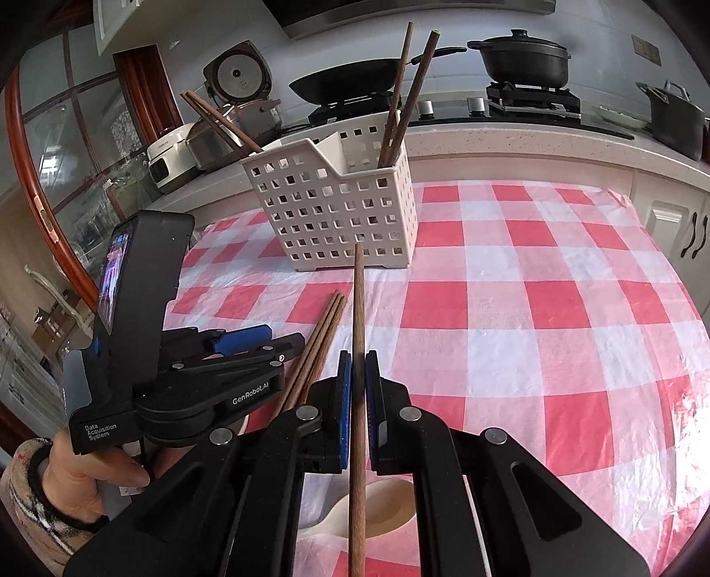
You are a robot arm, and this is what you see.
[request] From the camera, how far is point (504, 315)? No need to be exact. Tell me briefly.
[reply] The depth of point (504, 315) is 203 millimetres.
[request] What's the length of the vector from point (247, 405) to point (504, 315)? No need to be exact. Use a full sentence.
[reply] In the real scene, point (247, 405) and point (504, 315) are separated by 198 millimetres, point to point.
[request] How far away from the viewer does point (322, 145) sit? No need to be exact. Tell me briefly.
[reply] Point (322, 145) appears at a camera distance of 233 millimetres.
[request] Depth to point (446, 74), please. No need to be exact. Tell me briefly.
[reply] The camera depth at point (446, 74) is 672 millimetres.
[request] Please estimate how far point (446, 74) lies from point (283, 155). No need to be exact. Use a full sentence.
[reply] The direct distance between point (446, 74) and point (283, 155) works out to 852 millimetres.
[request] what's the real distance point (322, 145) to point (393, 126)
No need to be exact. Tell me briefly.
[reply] Point (322, 145) and point (393, 126) sit about 74 millimetres from each other.
